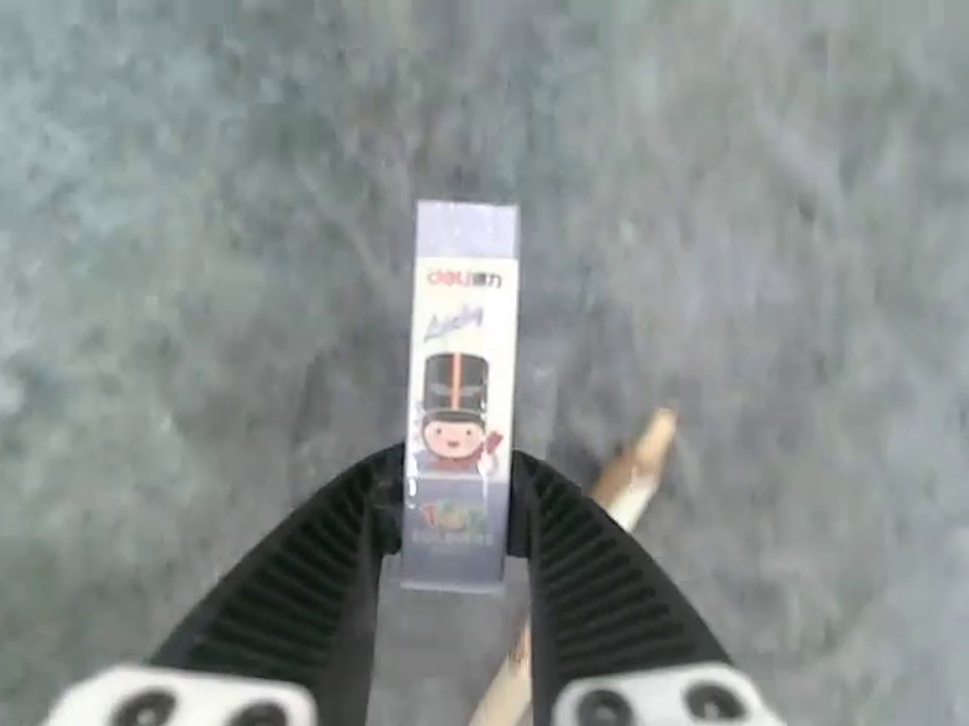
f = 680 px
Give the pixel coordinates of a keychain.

No keychain visible.

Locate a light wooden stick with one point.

(638,452)

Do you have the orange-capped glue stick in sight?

Nope.

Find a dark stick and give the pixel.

Can't see any dark stick.

